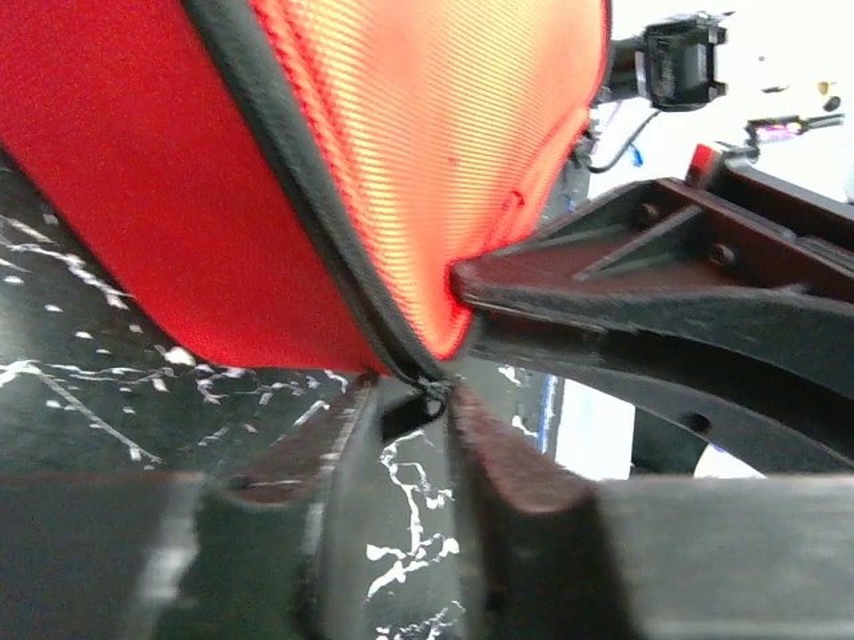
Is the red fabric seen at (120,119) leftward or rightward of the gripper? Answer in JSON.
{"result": "left"}
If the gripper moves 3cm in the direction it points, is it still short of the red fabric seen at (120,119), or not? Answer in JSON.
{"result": false}
